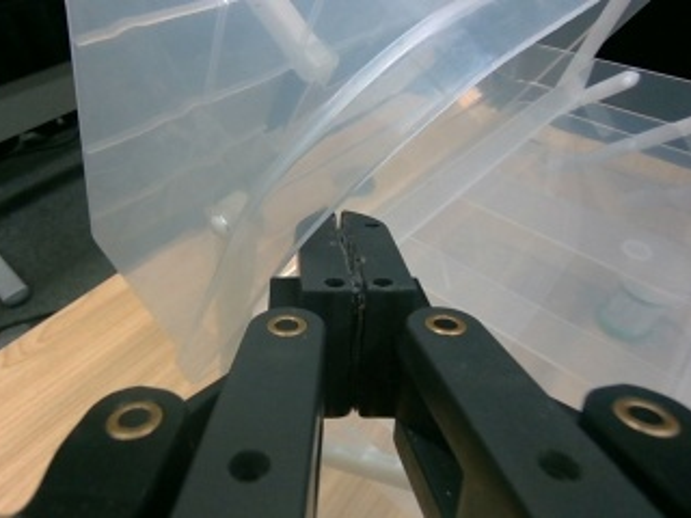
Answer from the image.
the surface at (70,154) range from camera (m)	1.73
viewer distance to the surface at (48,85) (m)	1.38
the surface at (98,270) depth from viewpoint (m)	1.30
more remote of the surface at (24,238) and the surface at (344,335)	surface at (24,238)
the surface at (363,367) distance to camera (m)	0.09
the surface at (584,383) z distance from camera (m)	0.34
